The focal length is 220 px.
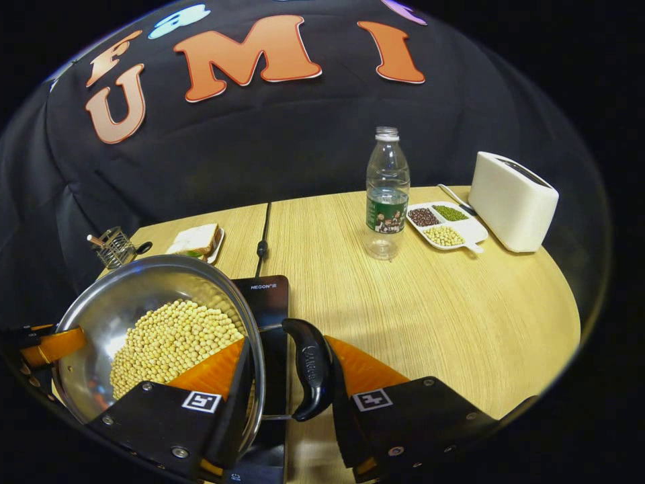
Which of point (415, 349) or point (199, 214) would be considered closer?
point (415, 349)

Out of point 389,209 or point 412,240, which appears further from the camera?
point 412,240

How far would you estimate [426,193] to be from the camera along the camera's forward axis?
21.09 inches

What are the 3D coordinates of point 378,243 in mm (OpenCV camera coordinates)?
(89, 3, 331)

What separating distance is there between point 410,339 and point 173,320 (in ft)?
0.894

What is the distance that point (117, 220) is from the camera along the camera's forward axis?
0.547 metres

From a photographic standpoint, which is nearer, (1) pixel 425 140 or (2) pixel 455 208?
(2) pixel 455 208

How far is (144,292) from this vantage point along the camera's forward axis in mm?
170

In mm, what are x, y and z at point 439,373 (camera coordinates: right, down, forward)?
(145, 165, 175)

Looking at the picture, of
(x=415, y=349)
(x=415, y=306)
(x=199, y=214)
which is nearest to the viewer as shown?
(x=415, y=349)

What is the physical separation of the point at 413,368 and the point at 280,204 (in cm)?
51.0

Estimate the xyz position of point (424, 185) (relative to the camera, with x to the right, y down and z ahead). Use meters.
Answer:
(0.357, -0.214, 0.655)

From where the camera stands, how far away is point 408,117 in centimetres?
49.8

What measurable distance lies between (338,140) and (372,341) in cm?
53.6

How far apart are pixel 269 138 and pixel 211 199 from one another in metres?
0.274

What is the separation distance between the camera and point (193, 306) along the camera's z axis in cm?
18.0

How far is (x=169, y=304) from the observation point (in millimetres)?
182

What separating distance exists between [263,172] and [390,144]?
0.414 metres

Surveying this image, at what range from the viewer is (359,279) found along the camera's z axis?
31.7 centimetres

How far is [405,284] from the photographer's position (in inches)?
11.76

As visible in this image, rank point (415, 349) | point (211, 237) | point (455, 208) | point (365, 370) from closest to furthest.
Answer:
point (365, 370) → point (415, 349) → point (211, 237) → point (455, 208)

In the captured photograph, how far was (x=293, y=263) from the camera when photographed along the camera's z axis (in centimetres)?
35.8

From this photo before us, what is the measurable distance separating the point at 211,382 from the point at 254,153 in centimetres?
57.6
